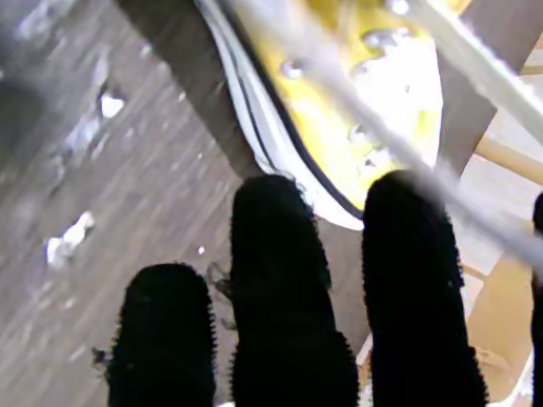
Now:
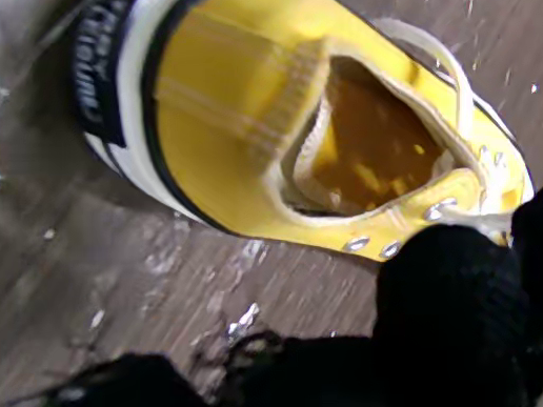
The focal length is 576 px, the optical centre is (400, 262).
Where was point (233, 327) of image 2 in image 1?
[54, 244]
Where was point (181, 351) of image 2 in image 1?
out of view
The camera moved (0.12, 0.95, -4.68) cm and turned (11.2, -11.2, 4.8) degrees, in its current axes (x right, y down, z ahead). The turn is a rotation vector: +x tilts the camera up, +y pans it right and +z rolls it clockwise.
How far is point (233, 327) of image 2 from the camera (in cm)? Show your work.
Match in image 1: (54, 244)
Lens distortion: small
Without the rotation = (54, 244) rotated by (-11.2, 11.2, -4.8) degrees = (193, 377)
Shift in y = 377 - 327 = 50 px
Pixels from centre = 377 - 262 = 115 px
Depth = (focal length * move down - pixels from centre * move ahead) / shift = (576 * 0.95 - 115 * (-4.68)) / 50 = (547.2 - (-538.2)) / 50 = 1085.4 / 50 = 21.7 cm
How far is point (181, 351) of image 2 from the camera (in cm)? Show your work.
Match in image 1: out of view, so can't triangulate
Estimated depth ~ 19.8 cm
